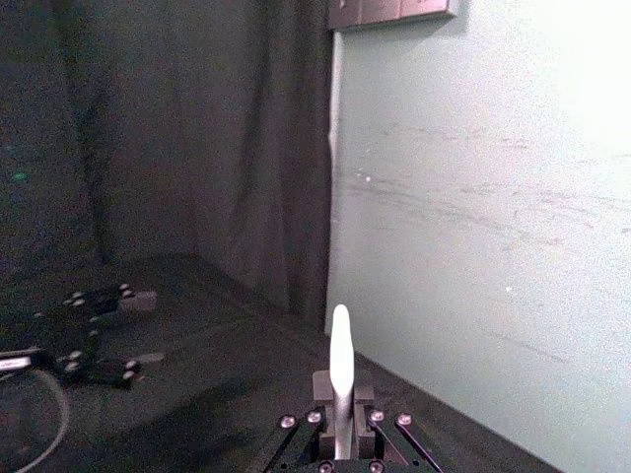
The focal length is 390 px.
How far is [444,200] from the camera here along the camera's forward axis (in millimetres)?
725

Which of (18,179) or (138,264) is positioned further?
(138,264)

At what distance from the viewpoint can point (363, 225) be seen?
875 mm

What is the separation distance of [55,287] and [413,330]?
69.6 cm

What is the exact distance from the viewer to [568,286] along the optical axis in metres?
0.60

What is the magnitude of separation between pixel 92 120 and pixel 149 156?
11.4 cm

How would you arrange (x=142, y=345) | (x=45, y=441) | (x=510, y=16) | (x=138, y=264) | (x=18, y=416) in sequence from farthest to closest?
(x=138, y=264), (x=510, y=16), (x=142, y=345), (x=18, y=416), (x=45, y=441)

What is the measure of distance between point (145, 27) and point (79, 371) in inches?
24.14

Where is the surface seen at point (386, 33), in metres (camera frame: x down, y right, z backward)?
(-0.394, 0.139, -0.742)

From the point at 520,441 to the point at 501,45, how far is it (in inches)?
27.08

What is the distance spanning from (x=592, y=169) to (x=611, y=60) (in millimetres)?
145

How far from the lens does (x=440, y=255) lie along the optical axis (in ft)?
2.47

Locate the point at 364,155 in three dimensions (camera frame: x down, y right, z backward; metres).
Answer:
(-0.177, 0.106, -0.838)

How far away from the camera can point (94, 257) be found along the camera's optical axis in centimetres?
77.6

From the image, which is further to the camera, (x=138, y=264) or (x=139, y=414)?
(x=138, y=264)

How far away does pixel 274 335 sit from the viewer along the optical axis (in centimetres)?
55.9

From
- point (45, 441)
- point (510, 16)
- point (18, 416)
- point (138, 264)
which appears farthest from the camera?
point (138, 264)

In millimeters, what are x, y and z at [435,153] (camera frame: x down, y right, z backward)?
(-157, 224, -721)

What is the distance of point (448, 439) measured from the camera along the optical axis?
0.39 metres

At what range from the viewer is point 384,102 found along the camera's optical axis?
2.554 feet

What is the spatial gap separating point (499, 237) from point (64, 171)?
0.78 metres

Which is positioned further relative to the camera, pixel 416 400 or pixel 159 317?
pixel 159 317

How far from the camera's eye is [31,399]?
0.41m
